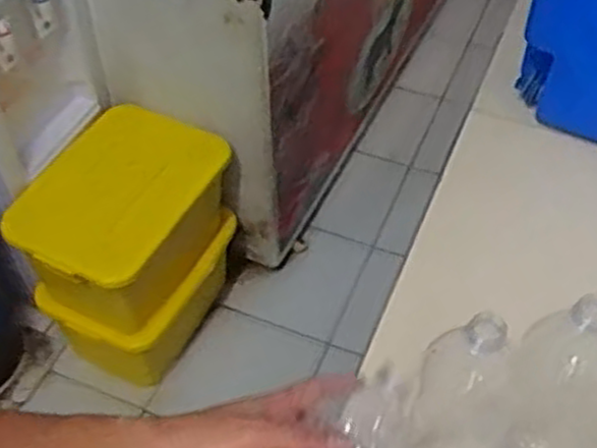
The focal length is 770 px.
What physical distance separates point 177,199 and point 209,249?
213 mm

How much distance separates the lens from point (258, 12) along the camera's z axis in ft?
4.361

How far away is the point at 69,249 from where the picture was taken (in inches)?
55.59

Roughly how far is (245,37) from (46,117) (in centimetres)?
47.5

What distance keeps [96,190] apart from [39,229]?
0.433 ft

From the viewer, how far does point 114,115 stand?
1621 mm

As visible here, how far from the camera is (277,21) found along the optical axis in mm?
1397

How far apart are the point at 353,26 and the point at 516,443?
48.60 inches

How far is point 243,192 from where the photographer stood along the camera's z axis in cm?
175.9

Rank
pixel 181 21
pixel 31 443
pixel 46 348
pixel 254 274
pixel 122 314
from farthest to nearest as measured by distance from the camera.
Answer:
pixel 254 274
pixel 46 348
pixel 122 314
pixel 181 21
pixel 31 443

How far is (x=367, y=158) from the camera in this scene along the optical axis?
2.296 meters

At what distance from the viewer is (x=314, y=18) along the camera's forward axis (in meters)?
1.571

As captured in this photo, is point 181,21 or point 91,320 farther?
point 91,320

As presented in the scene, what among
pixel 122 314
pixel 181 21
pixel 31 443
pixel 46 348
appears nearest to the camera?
pixel 31 443

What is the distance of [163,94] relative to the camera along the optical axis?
5.256 ft

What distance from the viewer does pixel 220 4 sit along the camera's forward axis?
1.358 m

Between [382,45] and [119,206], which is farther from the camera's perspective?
[382,45]

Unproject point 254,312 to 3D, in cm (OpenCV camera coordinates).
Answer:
(-11.7, 23.4, 205.6)

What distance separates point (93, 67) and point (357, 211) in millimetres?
834

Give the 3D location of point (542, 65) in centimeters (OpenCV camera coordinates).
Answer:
(32.4, -21.0, 102.3)

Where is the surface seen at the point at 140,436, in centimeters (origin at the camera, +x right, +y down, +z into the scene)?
(-9.9, 13.3, 48.5)

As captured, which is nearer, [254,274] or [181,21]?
[181,21]

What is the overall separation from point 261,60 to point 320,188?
63.8cm
